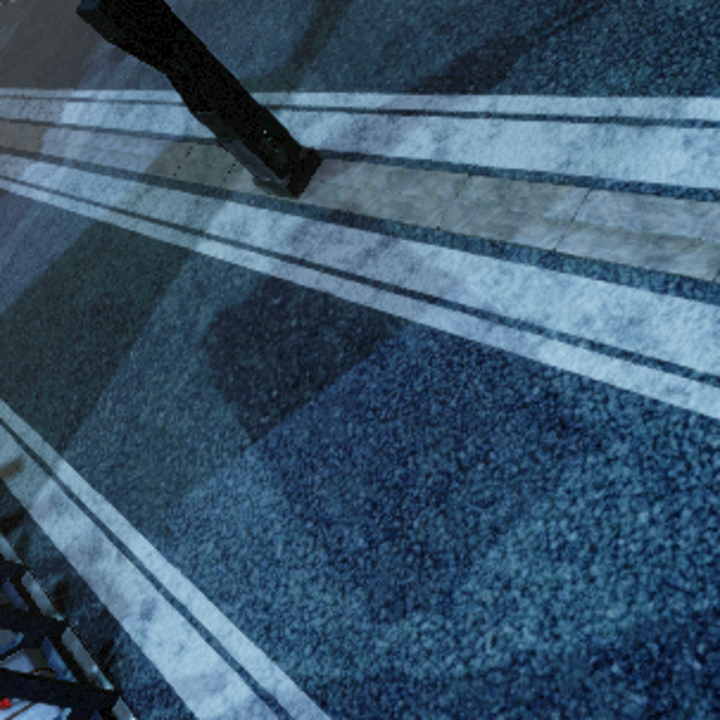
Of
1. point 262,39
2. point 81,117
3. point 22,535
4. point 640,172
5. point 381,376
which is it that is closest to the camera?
point 640,172

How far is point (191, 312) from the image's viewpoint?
8.47 m

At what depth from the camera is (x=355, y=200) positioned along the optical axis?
297 inches

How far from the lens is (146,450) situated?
7.72m

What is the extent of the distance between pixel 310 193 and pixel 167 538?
12.3 feet

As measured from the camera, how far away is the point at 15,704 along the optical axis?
6.20 metres

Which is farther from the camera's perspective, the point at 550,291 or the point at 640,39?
the point at 640,39

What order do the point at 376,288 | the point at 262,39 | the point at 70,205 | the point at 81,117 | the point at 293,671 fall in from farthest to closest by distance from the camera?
the point at 81,117 → the point at 70,205 → the point at 262,39 → the point at 376,288 → the point at 293,671

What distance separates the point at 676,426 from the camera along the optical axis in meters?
4.43

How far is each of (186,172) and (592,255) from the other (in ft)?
20.8

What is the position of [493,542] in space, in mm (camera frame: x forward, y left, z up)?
(4781, -863, -1198)

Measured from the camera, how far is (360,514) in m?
5.58

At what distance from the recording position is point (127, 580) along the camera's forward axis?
22.6 ft

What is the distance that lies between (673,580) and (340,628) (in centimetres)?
230

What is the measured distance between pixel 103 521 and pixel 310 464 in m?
2.69

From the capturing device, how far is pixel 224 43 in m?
11.5

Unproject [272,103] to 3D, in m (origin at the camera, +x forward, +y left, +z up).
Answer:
(9.67, 1.05, 3.04)

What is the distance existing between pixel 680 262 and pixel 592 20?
112 inches

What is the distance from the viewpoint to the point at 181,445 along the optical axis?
7385 millimetres

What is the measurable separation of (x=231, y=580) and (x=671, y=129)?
4.78 m

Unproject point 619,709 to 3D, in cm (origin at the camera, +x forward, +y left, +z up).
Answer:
(381, -138, -186)

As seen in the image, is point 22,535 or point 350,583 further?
point 22,535

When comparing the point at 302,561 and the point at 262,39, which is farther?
the point at 262,39
